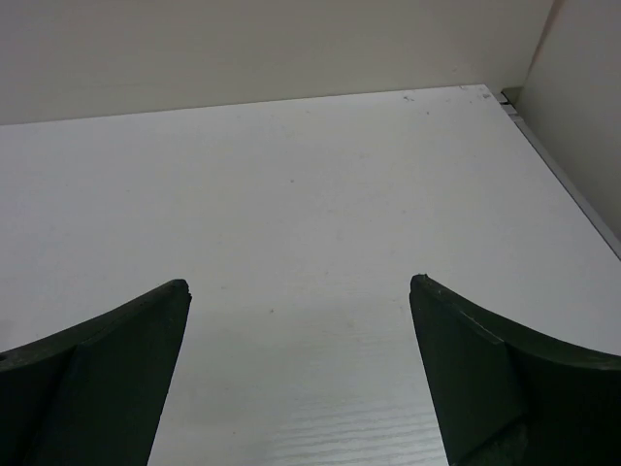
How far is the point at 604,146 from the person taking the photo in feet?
1.272

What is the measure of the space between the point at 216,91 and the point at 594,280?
18.15 inches

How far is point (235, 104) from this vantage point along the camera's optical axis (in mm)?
517

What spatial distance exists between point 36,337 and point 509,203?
0.417 metres

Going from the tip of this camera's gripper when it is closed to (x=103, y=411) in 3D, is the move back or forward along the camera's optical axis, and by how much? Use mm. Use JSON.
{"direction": "back", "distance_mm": 60}

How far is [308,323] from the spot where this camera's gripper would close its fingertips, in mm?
144

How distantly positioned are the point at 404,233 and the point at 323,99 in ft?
0.837

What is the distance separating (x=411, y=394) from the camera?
246 mm

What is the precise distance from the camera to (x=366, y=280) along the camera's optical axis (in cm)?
30.9

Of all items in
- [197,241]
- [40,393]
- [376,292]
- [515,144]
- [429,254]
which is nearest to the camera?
[40,393]

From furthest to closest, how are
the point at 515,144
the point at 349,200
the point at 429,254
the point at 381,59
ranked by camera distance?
1. the point at 381,59
2. the point at 515,144
3. the point at 349,200
4. the point at 429,254

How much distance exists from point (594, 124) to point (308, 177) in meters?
0.306

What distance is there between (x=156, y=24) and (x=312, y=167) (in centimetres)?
24.9

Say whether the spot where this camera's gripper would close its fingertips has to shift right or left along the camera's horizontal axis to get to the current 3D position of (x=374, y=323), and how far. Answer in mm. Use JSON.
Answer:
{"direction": "right", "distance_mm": 50}

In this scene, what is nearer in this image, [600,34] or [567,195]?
[567,195]

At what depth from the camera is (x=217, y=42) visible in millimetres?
457

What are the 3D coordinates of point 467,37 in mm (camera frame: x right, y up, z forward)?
(191, 245, 469)

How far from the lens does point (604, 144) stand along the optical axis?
0.386m

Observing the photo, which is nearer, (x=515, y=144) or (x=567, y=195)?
(x=567, y=195)

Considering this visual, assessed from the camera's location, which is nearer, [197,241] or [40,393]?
[40,393]

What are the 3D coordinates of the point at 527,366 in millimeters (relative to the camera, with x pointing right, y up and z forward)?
(39, -23, 68)

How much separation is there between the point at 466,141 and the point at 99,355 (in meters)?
0.429

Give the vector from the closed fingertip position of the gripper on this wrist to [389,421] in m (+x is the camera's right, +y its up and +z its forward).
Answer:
(0.053, -0.096, 0.086)

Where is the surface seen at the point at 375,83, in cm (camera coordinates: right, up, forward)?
(8.4, 20.1, 50.7)

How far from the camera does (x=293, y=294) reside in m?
0.303

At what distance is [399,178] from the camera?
39.3 cm

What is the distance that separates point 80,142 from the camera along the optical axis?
0.476 meters
